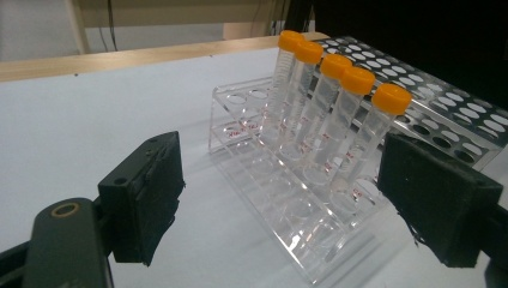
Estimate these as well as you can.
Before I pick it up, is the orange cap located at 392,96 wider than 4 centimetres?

no

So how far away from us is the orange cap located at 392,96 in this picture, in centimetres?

It's roughly 15.5 centimetres from the lens.

